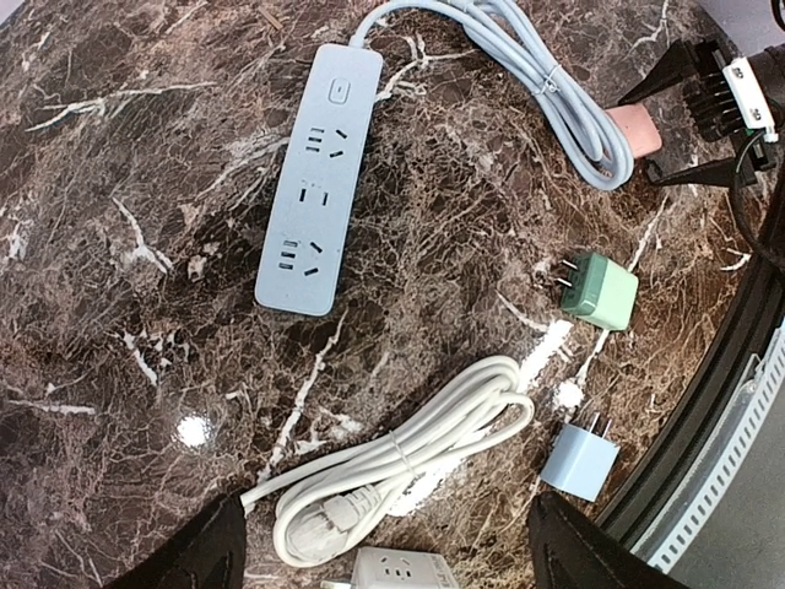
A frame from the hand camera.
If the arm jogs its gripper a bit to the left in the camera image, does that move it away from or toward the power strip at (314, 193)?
Toward.
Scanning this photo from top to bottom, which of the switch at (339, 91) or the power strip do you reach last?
The power strip.
